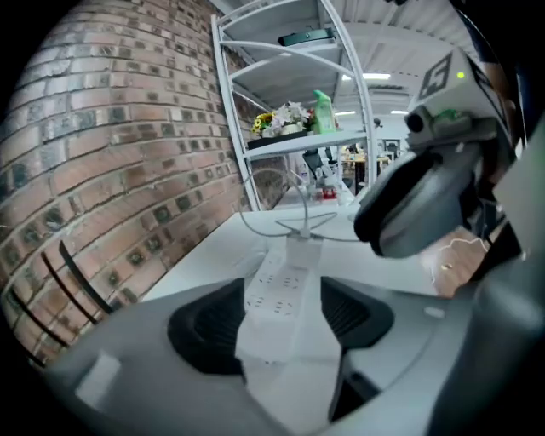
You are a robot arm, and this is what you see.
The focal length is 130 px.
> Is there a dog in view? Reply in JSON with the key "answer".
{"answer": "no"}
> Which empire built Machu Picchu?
Machu Picchu was built by the Inca Empire.
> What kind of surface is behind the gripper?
A plain white tabletop
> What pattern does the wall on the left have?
It has rows of reddish-brown bricks with scattered dark patches.
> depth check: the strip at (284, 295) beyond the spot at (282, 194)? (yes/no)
No
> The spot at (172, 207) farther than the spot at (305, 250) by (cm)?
Roughly 13.4 centimetres farther from the camera.
